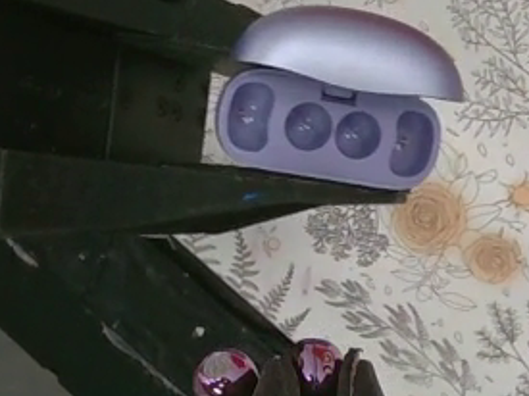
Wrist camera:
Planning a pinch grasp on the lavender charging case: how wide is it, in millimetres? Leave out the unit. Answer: 57
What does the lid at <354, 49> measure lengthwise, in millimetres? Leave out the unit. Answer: 54
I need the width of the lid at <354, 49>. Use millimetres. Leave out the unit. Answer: 19
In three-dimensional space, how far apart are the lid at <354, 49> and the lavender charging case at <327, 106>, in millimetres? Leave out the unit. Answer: 25
